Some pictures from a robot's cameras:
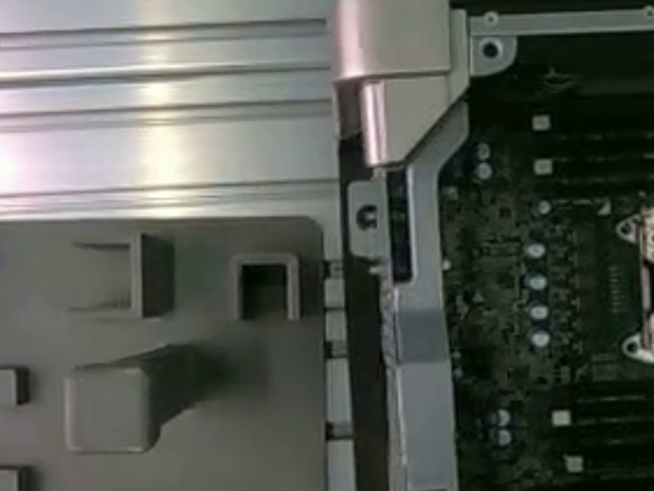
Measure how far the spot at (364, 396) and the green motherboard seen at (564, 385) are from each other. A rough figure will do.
Roughly 4 inches.
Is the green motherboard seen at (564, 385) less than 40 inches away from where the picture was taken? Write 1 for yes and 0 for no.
1
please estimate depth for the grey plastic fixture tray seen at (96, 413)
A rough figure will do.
Roughly 12 inches.
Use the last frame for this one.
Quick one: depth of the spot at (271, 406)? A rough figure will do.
Roughly 18 inches.
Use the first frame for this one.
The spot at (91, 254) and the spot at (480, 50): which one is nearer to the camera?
The spot at (480, 50).
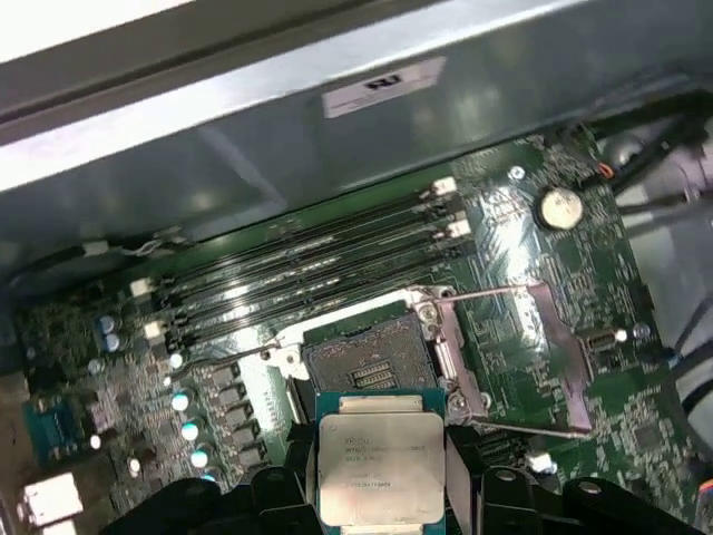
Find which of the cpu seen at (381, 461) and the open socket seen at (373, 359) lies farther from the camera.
The open socket.
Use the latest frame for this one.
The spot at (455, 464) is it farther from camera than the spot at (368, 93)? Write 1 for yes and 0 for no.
1
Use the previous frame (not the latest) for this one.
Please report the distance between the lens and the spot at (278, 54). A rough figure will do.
Roughly 18 inches.
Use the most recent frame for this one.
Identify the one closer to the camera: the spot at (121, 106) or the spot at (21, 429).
The spot at (121, 106).
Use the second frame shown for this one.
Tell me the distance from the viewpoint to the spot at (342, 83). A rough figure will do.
Roughly 4 inches.
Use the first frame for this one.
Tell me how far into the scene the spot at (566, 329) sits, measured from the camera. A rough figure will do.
Roughly 17 inches.
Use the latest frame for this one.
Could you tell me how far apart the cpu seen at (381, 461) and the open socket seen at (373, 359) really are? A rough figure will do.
Roughly 3 inches.
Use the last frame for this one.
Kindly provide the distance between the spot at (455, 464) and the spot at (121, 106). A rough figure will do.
Roughly 5 inches.
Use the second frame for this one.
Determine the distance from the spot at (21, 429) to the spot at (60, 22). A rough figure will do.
Roughly 8 inches.
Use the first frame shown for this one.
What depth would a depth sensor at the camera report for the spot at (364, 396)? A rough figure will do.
Roughly 17 inches.
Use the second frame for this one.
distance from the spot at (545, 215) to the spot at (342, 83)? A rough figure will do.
Roughly 6 inches.
